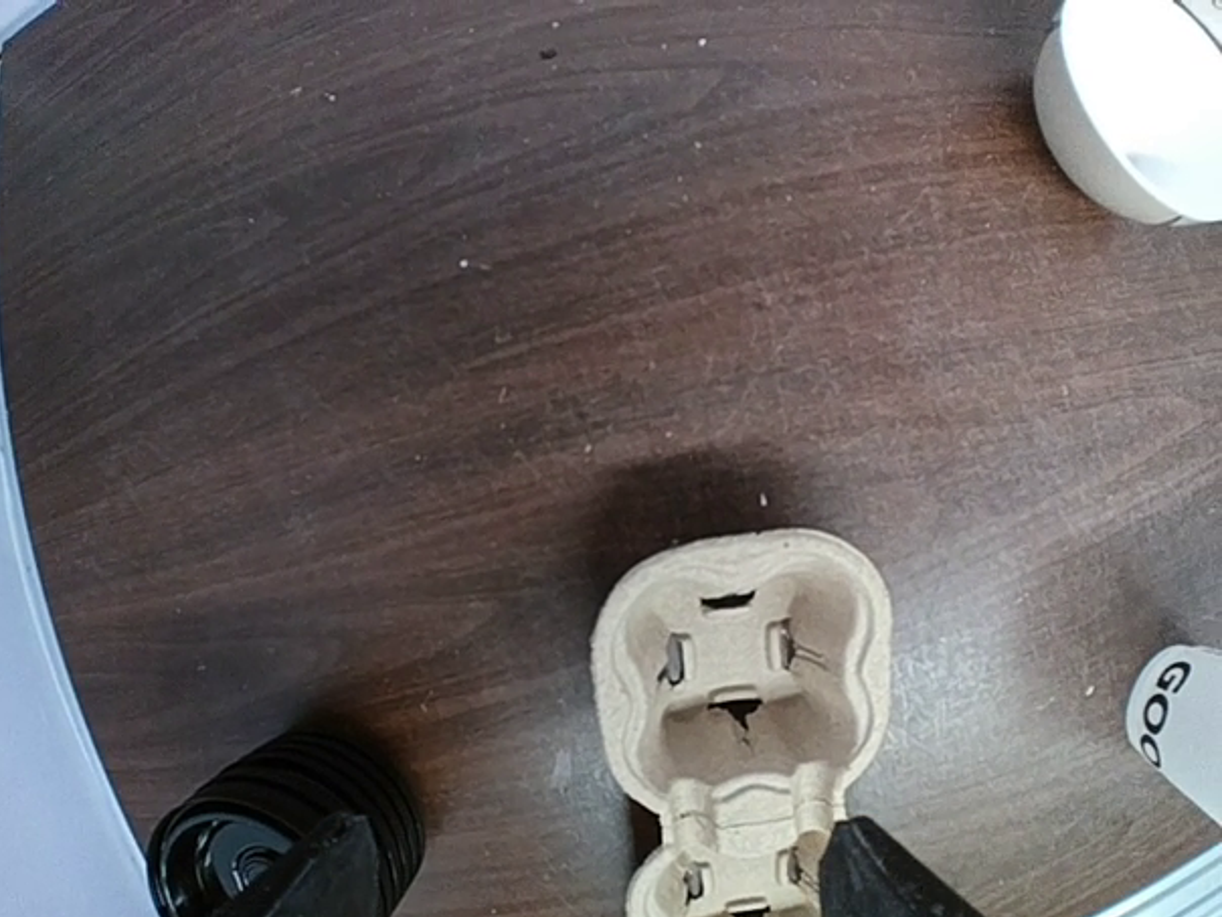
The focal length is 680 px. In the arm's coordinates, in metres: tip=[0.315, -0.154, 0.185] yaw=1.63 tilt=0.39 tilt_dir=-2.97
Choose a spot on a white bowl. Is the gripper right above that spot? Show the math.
White bowl: pixel (1129, 167)
Where the gripper would land: (619, 648)
Offset right in the image: about 0.198 m
Offset up in the image: about 0.179 m
Image right, in the arm's axes = (cos(yaw), sin(yaw)) = (cos(1.63), sin(1.63)) = (-0.059, 0.998)
Image up, in the arm's axes = (-sin(yaw), cos(yaw)) = (-0.998, -0.059)
Move = offset right * image right + offset up * image up = 0.198 * (-0.059, 0.998) + 0.179 * (-0.998, -0.059) = (-0.190, 0.187) m
New position = tip + move = (0.315, -0.154) + (-0.190, 0.187) = (0.125, 0.033) m
Distance to move = sqrt((-0.190)^2 + 0.187^2) = 0.267 m
Lined up (within 0.02 m)? 0.267 >= 0.02, so no
